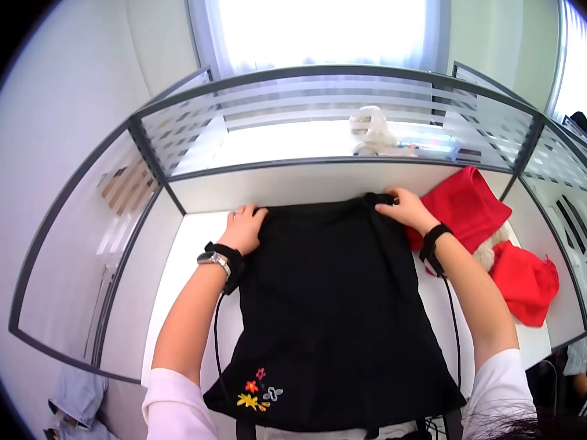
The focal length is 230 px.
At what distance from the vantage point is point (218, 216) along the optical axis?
2.094ft

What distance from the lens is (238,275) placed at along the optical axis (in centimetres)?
40.7

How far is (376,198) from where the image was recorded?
49.5 centimetres

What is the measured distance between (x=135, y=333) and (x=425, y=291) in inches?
25.29

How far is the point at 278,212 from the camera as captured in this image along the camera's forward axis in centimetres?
53.6

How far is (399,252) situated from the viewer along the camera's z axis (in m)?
0.423

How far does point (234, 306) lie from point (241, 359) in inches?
4.33

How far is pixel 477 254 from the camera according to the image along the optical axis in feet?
1.132

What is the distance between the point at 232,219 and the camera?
1.585 feet

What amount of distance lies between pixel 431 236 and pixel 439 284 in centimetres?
9.9

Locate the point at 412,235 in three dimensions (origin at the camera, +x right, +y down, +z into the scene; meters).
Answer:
(0.264, 0.031, 0.451)

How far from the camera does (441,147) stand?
1.903 feet

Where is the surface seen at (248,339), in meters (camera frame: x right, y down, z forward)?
(-0.087, 0.216, 0.365)

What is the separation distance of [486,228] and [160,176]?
78.9 cm

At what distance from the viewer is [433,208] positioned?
1.587 ft

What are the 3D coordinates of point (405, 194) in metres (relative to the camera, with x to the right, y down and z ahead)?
(0.231, -0.057, 0.425)

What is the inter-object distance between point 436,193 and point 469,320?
0.337 m
